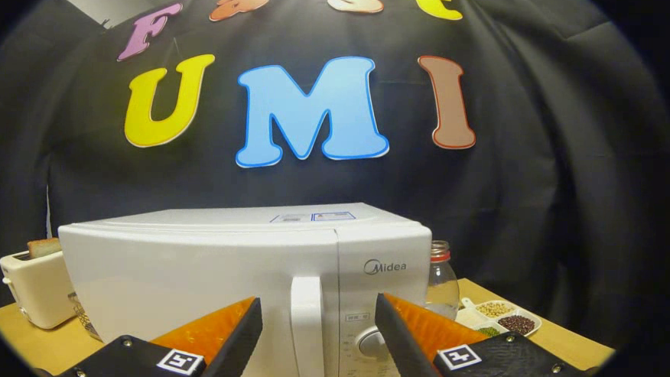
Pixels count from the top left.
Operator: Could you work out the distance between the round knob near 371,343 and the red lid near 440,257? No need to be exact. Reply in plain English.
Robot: Just about 12 centimeters.
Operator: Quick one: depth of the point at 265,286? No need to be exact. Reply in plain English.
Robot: The camera is 17 centimeters from the point at 265,286.
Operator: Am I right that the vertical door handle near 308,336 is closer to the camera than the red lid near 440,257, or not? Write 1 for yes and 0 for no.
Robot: 1
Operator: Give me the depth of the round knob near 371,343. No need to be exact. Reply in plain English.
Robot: That's 17 centimeters.
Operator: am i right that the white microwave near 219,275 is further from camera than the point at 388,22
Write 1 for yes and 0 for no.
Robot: 0
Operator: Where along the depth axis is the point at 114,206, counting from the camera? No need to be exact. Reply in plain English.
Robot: Somewhere near 50 centimeters.
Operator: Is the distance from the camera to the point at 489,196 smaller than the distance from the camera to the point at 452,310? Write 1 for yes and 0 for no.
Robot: 0
